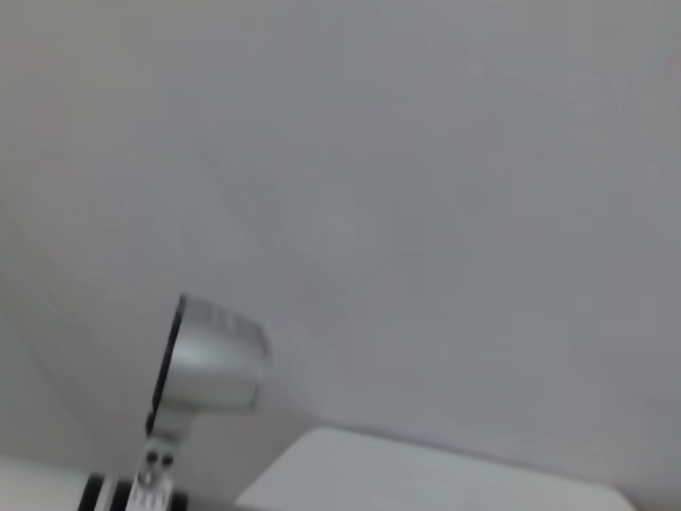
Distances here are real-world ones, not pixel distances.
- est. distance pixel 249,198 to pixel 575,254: 30.5cm
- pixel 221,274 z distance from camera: 81.4cm
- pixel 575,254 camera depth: 48.9cm
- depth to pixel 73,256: 102.5cm
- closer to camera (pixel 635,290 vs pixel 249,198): pixel 635,290
